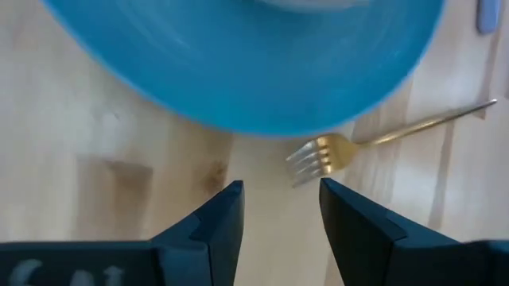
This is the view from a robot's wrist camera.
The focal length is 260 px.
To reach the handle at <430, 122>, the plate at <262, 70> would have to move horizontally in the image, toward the right.
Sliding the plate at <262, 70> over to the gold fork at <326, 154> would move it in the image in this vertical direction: down.
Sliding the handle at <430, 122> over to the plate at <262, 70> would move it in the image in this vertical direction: up.
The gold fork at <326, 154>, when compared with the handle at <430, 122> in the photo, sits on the left.
